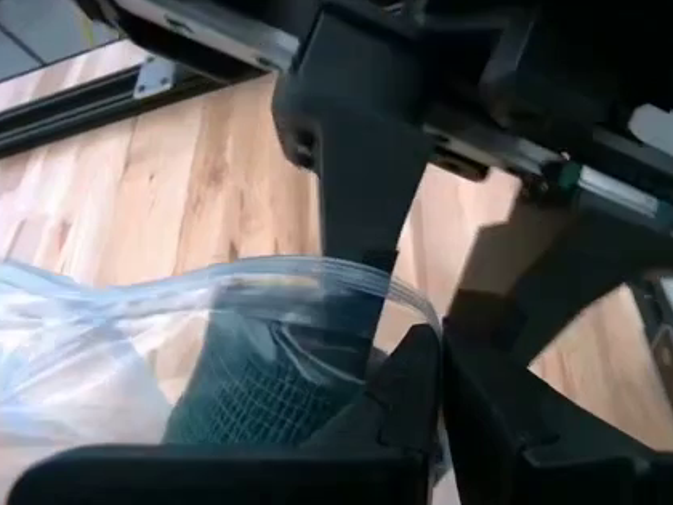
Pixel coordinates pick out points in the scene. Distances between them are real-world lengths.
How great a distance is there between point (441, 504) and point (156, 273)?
0.333m

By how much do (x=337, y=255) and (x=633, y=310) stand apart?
0.944 ft

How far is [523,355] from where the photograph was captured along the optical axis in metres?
0.122

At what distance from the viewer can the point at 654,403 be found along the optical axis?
289 millimetres

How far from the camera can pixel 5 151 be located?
0.725 m

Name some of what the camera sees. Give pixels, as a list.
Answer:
- dark green mesh bandage roll (260,393)
- clear zip bag (68,345)

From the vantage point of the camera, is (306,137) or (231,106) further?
(231,106)

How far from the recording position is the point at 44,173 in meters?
0.674

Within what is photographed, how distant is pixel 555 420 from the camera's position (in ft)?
0.204

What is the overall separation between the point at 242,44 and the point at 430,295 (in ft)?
0.990

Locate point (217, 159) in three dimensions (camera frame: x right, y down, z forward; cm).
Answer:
(-12.4, -9.8, 56.6)

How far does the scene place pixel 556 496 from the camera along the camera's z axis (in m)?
0.050

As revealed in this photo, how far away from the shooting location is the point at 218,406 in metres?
0.115

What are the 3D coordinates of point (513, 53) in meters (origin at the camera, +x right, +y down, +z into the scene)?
(0.031, -0.035, 0.088)

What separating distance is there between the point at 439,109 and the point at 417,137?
0.49 inches

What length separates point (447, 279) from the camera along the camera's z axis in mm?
388

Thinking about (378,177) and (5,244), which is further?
(5,244)

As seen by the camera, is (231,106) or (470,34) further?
(231,106)
